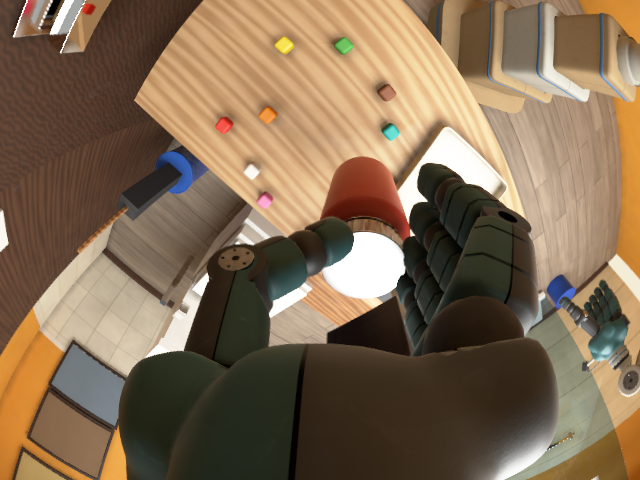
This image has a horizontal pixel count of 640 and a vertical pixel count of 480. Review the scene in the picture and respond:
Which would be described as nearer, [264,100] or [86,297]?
[264,100]

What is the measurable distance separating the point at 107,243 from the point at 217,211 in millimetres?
1234

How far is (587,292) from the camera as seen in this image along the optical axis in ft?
5.47

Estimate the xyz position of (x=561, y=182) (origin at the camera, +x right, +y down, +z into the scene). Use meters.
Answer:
(1.765, -0.420, 1.182)

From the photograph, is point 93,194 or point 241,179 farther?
point 93,194

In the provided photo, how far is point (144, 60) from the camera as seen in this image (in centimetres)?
43.2

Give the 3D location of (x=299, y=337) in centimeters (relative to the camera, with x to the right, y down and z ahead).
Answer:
(-18.3, 87.1, 211.4)

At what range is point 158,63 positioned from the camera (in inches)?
13.17

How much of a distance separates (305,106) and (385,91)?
0.14 meters

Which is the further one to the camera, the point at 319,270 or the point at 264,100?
the point at 264,100

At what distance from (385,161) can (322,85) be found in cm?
18.5

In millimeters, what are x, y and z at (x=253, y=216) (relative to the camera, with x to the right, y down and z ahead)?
(-283, -100, 1033)

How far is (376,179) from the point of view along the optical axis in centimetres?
23.7

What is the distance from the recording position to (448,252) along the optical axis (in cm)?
11.5

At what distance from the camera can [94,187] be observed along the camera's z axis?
67.8 cm

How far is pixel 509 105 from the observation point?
0.82m

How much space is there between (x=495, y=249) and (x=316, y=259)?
0.10 metres

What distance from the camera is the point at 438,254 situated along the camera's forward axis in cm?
12.4

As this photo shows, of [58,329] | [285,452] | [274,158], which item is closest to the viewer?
[285,452]

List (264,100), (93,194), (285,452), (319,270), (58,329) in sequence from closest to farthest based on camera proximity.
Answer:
(285,452), (319,270), (264,100), (93,194), (58,329)

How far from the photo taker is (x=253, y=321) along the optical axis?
3.69 inches

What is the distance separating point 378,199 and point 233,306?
0.472 ft

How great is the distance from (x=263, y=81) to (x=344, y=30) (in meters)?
0.17
